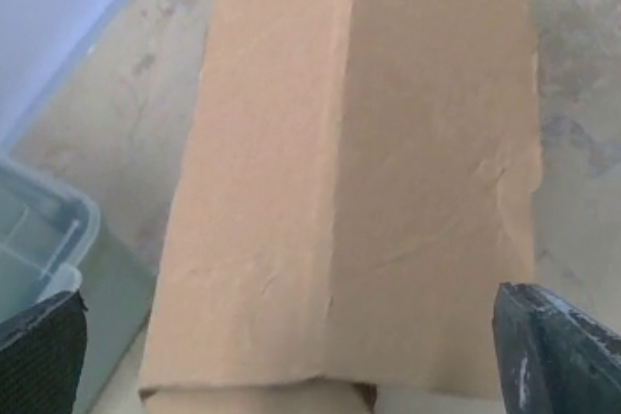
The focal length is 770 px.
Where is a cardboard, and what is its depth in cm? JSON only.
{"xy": [347, 246], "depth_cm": 19.4}
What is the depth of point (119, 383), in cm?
51.1
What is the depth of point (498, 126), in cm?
22.1
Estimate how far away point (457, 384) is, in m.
0.189
